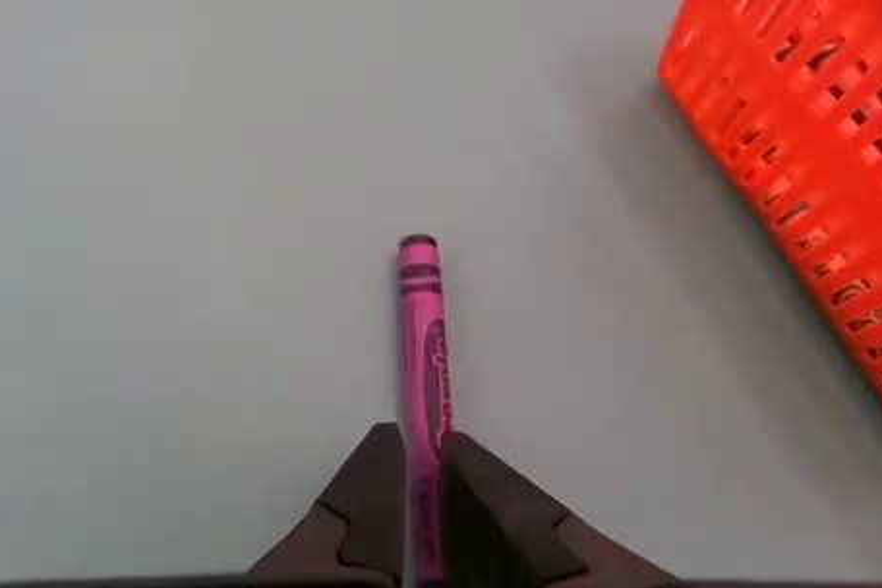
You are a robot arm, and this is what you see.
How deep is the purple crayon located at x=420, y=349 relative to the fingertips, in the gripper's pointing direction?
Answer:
19 millimeters.
